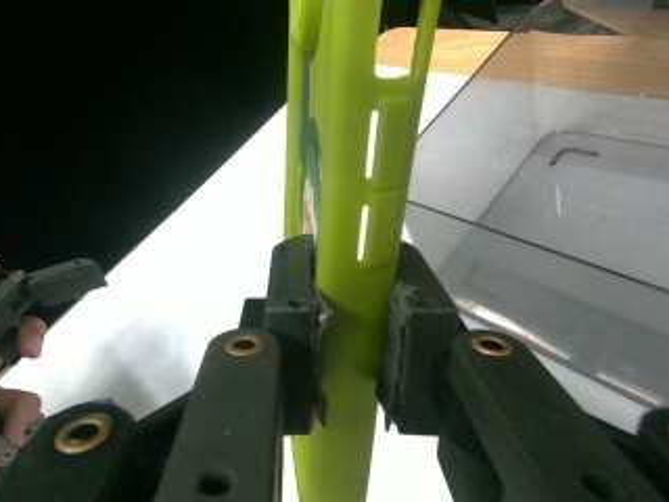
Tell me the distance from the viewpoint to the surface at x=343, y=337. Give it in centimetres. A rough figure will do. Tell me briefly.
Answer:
It's roughly 9 cm from the lens.
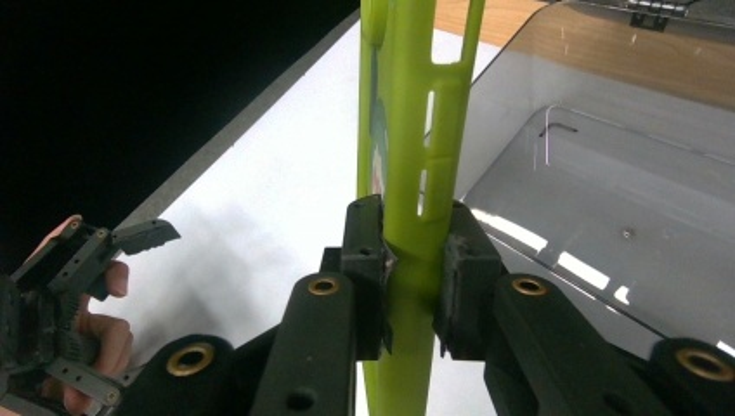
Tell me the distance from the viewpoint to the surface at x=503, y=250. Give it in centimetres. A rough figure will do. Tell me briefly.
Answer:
It's roughly 28 cm from the lens.
